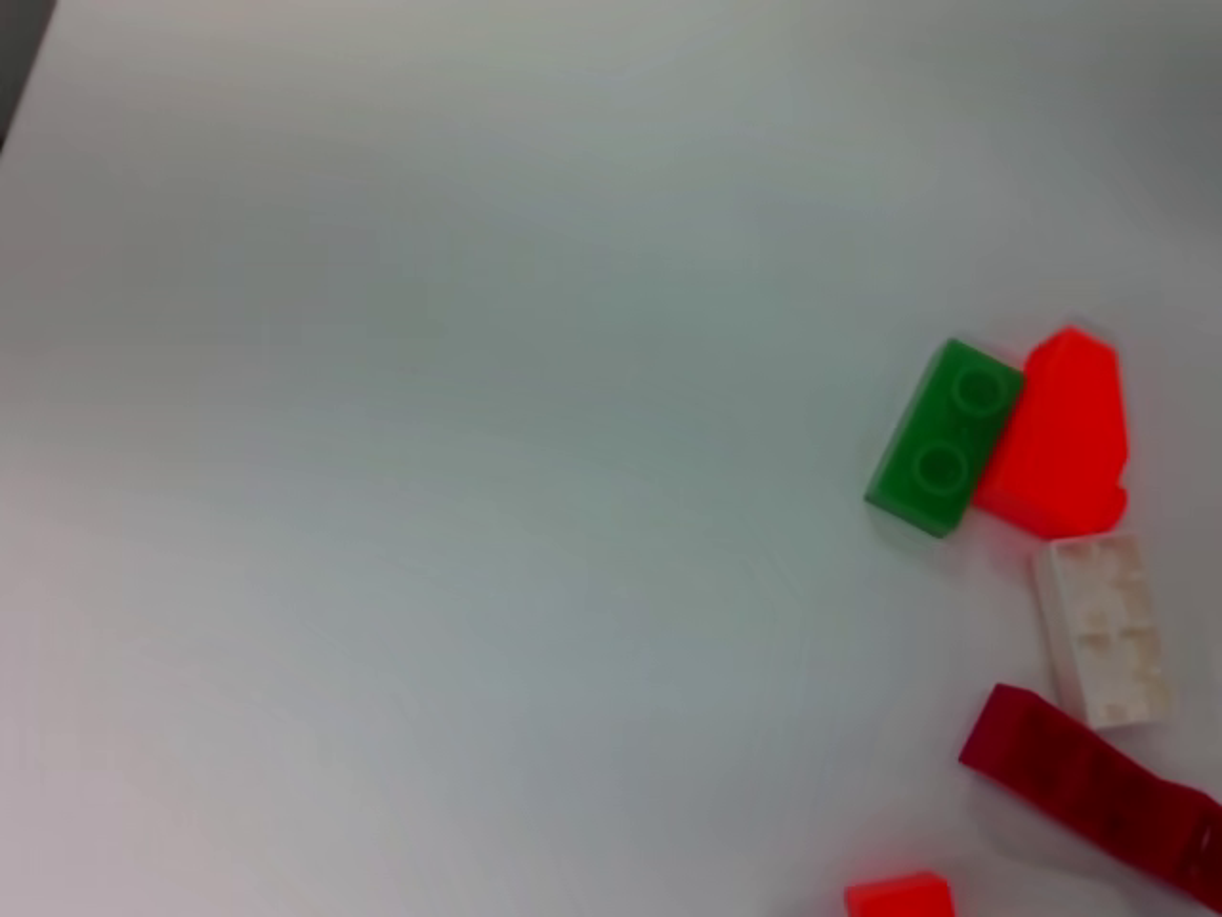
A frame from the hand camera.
(1) will need to grip the small red block @ (1051, 482), how wide is it
Solution: 20 mm.
(2) Estimate the actual length of the small red block @ (1051, 482).
Solution: 34 mm.
